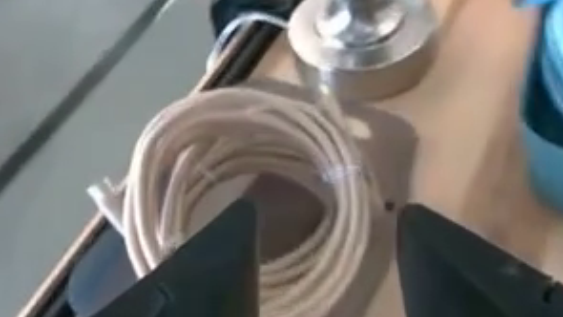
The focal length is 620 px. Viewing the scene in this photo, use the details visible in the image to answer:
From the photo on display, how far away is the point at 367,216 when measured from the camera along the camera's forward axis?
387 millimetres

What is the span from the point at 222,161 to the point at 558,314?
33.2 centimetres

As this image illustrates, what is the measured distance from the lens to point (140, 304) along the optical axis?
70mm

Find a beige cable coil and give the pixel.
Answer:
(144, 184)

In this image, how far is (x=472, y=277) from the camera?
7.7 cm

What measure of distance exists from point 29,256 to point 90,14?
40.49 inches

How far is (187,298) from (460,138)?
42.2cm

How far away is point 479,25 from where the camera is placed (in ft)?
1.784

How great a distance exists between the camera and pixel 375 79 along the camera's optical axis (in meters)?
0.491

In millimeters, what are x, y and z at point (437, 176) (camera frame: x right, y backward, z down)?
(112, -448, 13)

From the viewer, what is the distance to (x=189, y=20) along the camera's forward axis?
2090 millimetres

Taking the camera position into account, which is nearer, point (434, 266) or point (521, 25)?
point (434, 266)

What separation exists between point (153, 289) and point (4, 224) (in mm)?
1765

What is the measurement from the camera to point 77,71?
2.035m

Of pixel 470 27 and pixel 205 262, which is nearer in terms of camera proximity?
pixel 205 262

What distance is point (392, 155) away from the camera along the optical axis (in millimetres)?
465

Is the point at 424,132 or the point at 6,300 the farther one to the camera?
the point at 6,300

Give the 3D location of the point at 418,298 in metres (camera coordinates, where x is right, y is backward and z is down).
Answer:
(0.021, -0.095, 0.021)
